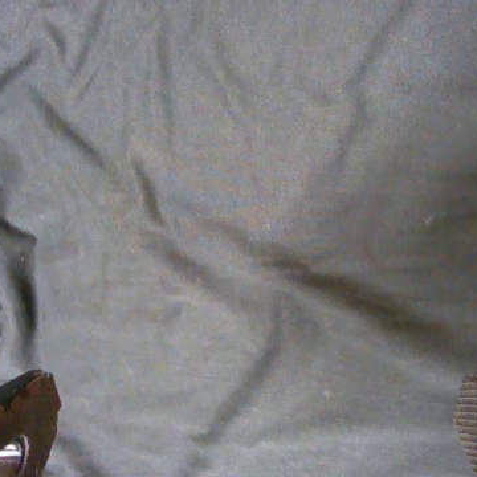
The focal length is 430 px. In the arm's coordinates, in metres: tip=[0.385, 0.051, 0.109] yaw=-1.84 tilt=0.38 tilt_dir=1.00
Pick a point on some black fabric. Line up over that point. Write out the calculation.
Black fabric: at (259, 211)
Where the gripper would land: (349, 238)
Offset right in the picture ~ -0.045 m
Offset up in the picture ~ 0.008 m
Picture right, in the arm's axes = (cos(yaw), sin(yaw)) = (cos(-1.84), sin(-1.84)) = (-0.266, -0.964)
Picture up, in the arm's axes = (-sin(yaw), cos(yaw)) = (0.964, -0.266)
Move = offset right * picture right + offset up * picture up = -0.045 * (-0.266, -0.964) + 0.008 * (0.964, -0.266) = (0.020, 0.041) m
Goal = tip + move = (0.385, 0.051) + (0.020, 0.041) = (0.405, 0.092) m
Length of the move = sqrt(0.020**2 + 0.041**2) = 0.046 m
Lined up before the move (within 0.02 m)? 0.046 >= 0.02, so no
